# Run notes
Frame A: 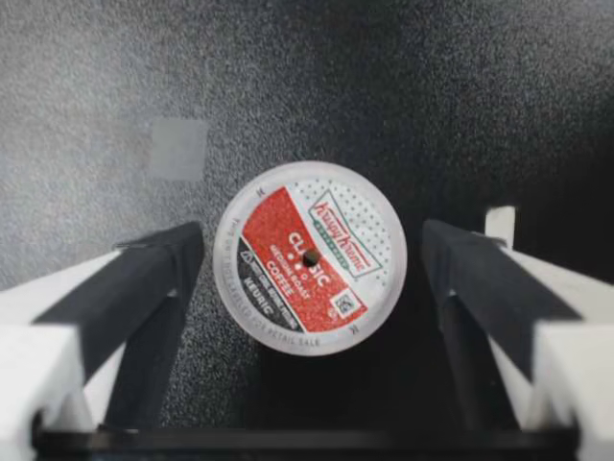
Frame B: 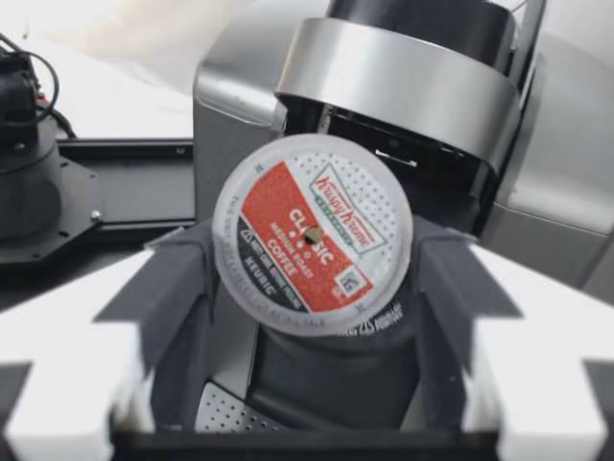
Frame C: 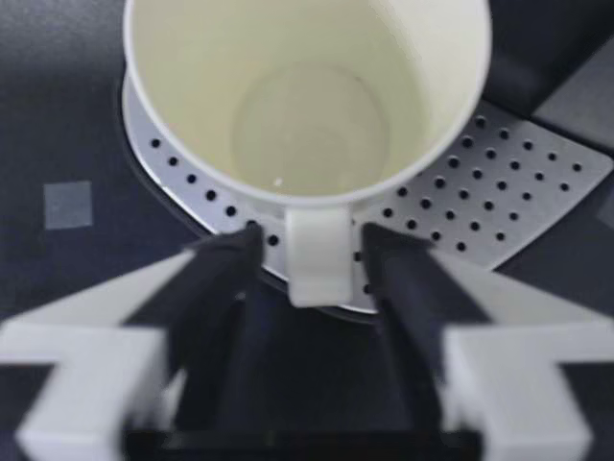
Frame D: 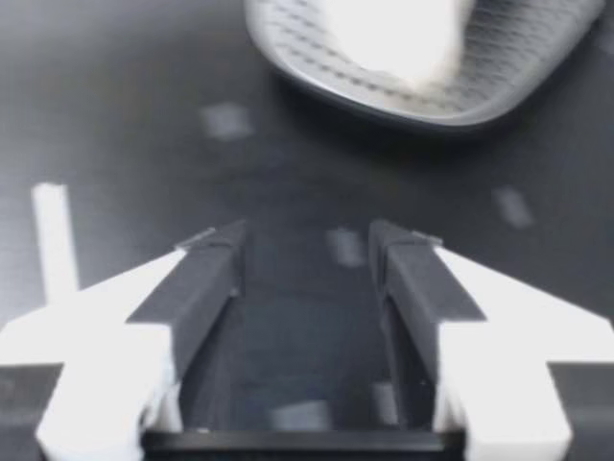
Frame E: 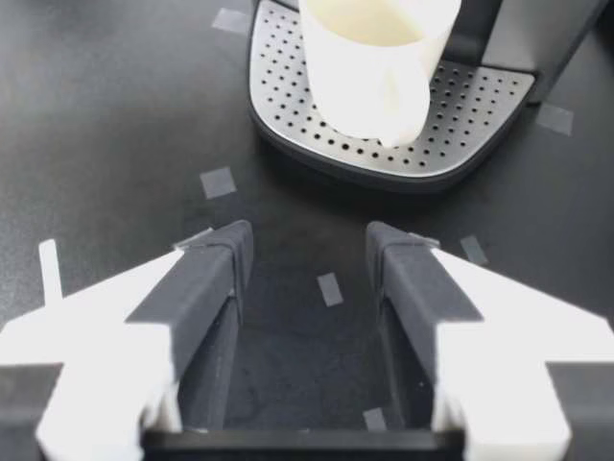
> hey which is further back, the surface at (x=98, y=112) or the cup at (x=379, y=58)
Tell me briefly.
The more distant is the surface at (x=98, y=112).
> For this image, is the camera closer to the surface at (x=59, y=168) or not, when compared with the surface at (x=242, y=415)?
no
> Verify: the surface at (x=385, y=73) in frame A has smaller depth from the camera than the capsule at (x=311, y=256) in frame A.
no
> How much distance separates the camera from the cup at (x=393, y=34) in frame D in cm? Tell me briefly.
32.5 cm, roughly.
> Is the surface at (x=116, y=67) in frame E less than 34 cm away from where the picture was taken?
no
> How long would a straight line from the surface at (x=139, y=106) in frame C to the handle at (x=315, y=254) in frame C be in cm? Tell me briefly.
Approximately 11.4 cm.
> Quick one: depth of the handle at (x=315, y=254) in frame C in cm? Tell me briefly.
About 13.6 cm from the camera.
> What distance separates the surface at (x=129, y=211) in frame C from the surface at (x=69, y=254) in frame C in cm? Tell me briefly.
Around 2.9 cm.
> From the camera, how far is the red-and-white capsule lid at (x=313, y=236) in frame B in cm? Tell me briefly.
Close to 11.6 cm.
